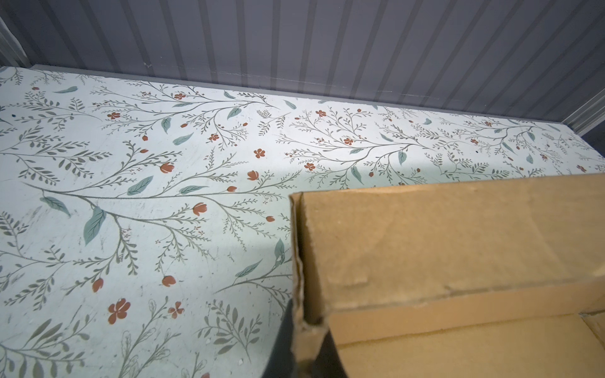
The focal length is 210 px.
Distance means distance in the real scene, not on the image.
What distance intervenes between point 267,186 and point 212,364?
173 mm

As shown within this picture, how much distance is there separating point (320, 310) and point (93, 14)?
0.509 metres

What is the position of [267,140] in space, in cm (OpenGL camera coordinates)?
(-5.3, 6.9, -32.2)

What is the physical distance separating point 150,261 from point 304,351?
7.96 inches

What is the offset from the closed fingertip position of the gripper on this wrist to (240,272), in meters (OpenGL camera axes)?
(-0.061, -0.026, -0.116)

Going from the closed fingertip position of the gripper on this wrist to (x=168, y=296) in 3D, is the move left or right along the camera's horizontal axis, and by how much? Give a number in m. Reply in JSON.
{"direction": "left", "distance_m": 0.119}

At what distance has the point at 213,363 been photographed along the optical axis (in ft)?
0.553

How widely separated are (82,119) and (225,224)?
0.254m

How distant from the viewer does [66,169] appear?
24.4 centimetres

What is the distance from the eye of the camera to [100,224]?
21.5cm

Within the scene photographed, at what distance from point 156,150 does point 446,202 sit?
0.319 meters

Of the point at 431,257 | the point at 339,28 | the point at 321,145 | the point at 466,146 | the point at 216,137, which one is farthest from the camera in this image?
the point at 466,146

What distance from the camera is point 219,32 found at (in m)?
0.357

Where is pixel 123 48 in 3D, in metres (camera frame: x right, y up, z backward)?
(-0.307, 0.227, -0.364)

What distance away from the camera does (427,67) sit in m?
0.422

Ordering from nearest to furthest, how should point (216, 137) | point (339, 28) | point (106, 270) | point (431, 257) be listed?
point (431, 257)
point (106, 270)
point (216, 137)
point (339, 28)

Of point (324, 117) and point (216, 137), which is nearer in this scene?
point (216, 137)

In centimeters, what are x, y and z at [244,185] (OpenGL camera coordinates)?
(-7.4, 0.4, -26.9)

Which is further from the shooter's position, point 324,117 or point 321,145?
point 324,117

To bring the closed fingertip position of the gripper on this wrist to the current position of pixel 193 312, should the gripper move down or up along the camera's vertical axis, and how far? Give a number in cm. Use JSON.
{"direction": "down", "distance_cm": 5.0}

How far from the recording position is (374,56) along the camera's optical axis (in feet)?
1.316

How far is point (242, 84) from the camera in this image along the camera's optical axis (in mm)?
424

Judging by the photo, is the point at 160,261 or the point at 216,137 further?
the point at 216,137

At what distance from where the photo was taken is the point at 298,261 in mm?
78

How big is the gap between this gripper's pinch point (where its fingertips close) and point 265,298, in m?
0.121

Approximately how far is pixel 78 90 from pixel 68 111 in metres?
0.050

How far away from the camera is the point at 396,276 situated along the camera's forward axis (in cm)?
7.1
